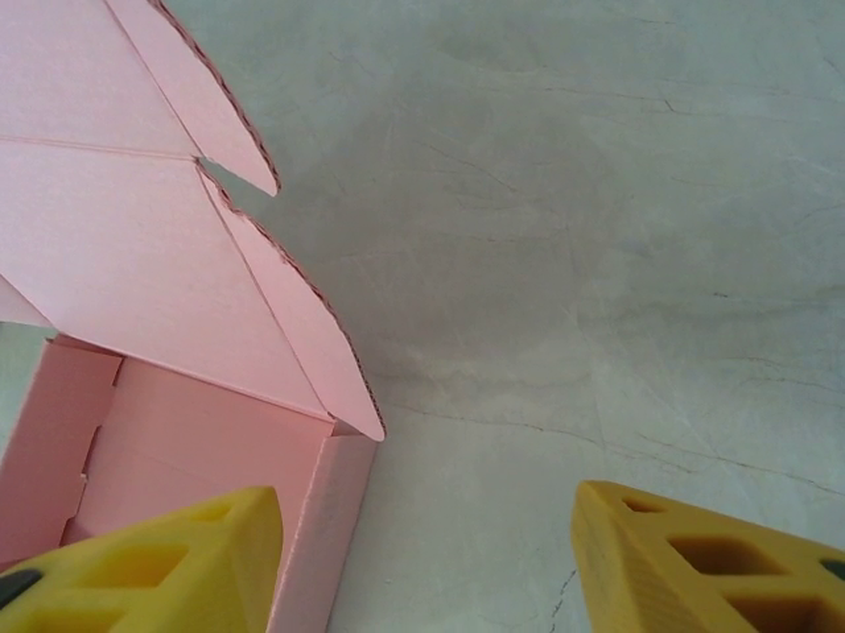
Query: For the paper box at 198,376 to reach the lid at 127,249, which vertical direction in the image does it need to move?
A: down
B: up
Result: B
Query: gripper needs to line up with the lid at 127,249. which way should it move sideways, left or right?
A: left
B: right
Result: A
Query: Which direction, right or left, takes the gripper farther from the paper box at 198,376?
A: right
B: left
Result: A
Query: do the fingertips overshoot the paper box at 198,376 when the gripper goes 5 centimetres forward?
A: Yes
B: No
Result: B
